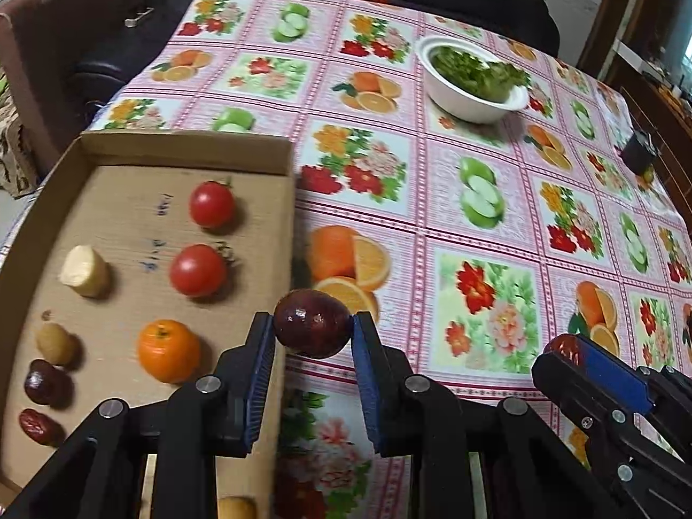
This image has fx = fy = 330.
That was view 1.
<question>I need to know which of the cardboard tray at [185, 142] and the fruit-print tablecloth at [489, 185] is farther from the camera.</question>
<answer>the fruit-print tablecloth</answer>
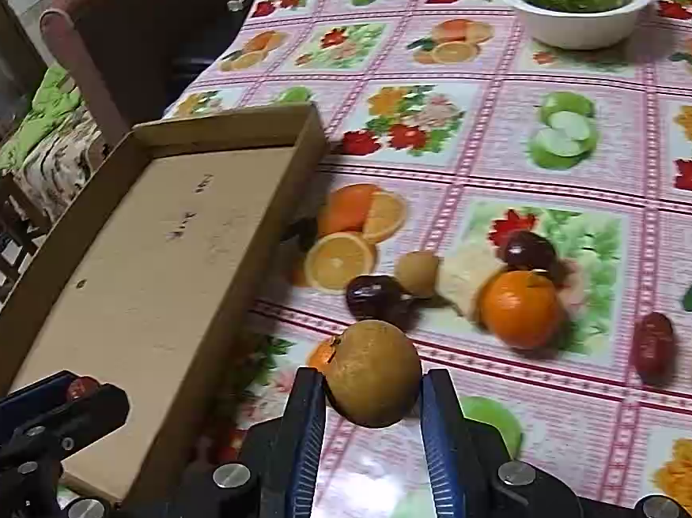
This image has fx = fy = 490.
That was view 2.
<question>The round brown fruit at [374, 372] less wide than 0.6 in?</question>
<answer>no</answer>
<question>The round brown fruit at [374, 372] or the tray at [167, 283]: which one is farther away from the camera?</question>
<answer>the tray</answer>
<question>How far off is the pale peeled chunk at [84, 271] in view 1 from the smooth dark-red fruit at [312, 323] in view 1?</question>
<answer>approx. 6.4 in</answer>
